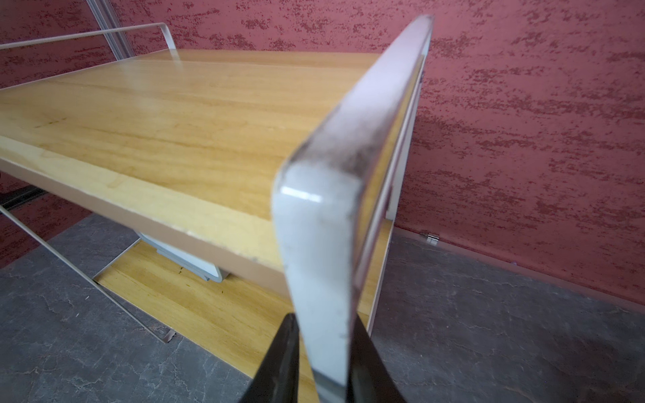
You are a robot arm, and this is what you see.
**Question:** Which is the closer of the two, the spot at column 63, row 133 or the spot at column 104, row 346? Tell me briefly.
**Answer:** The spot at column 63, row 133.

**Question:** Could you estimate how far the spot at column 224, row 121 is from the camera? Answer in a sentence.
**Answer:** I'd estimate 10.7 cm.

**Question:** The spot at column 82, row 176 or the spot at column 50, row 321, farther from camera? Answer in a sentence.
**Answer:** That would be the spot at column 50, row 321.

